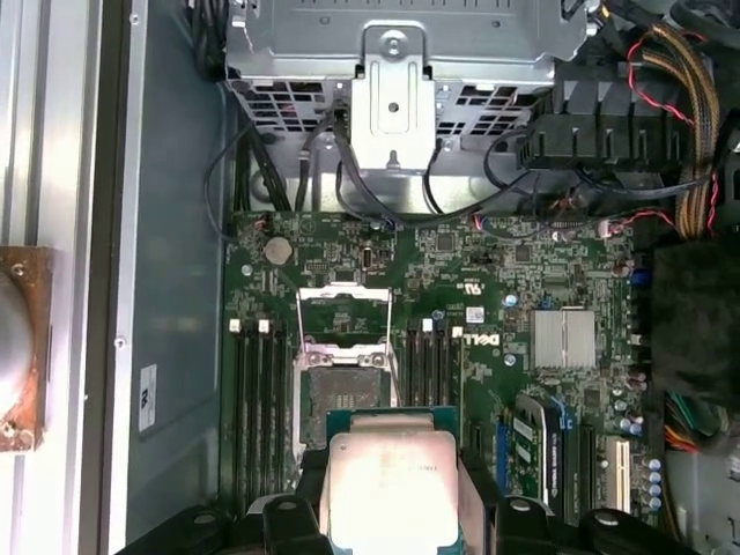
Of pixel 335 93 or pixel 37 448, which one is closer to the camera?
pixel 335 93

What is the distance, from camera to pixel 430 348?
33.2cm

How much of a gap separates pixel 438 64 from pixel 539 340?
0.654 ft

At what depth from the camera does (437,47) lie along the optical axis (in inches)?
10.44

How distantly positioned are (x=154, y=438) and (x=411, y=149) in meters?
0.208

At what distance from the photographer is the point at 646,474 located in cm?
33.0

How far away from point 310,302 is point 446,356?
0.350 ft

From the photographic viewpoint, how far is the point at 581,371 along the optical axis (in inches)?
13.28

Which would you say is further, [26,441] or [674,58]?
[26,441]

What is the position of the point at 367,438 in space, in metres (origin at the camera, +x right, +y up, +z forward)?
(0.000, -0.052, 0.152)

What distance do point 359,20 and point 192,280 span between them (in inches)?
7.25

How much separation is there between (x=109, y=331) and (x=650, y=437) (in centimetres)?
35.1

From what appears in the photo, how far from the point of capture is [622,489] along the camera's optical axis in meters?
0.322

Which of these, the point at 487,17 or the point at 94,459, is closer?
the point at 94,459

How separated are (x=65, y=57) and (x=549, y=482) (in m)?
0.474

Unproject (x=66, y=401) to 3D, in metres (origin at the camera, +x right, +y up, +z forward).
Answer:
(-0.235, -0.093, 0.354)

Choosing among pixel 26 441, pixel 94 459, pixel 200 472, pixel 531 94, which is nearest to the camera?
pixel 94 459

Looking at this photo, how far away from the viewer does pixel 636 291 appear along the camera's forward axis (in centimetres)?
33.6

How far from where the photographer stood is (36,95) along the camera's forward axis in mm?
367

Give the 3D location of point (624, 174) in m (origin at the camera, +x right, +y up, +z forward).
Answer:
(0.186, 0.078, 0.330)

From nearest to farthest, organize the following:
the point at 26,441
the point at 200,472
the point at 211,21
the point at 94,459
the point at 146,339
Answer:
the point at 94,459 < the point at 146,339 < the point at 211,21 < the point at 200,472 < the point at 26,441

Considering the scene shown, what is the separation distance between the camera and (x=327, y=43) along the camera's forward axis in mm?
265

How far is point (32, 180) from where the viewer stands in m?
0.363
